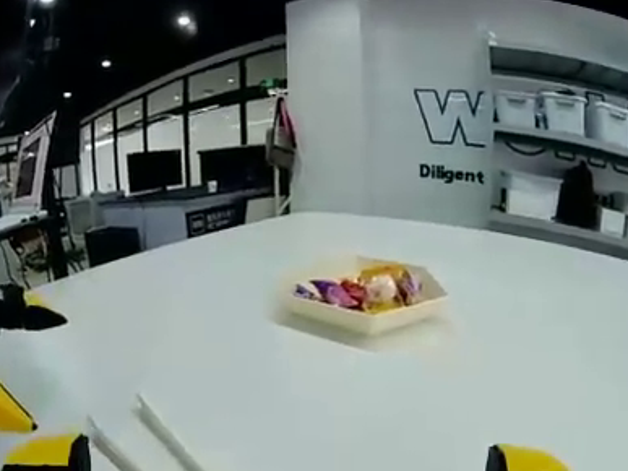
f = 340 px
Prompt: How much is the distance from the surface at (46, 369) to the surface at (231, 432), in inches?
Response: around 8.8 inches

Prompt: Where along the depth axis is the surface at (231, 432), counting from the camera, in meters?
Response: around 0.203 meters

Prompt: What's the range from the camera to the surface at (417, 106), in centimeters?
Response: around 259.4 centimeters

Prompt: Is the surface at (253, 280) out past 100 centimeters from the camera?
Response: no

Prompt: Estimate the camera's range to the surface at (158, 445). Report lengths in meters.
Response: around 0.182 meters

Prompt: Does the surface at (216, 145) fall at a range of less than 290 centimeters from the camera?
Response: no

